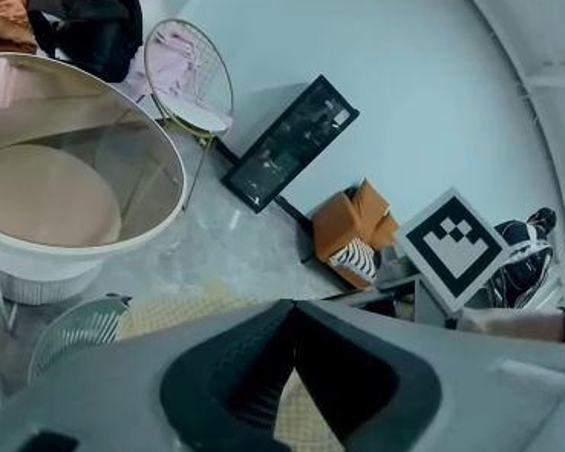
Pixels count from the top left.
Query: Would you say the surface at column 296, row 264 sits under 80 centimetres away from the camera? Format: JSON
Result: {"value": false}
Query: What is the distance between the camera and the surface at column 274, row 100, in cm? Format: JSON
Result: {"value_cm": 181.7}
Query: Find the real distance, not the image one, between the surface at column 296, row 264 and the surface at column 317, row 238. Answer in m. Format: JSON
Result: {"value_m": 0.303}
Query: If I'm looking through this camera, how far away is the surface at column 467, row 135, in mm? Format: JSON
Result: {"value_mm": 1805}
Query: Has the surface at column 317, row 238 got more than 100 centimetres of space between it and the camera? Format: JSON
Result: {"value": true}
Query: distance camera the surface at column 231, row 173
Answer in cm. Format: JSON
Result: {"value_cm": 171.0}
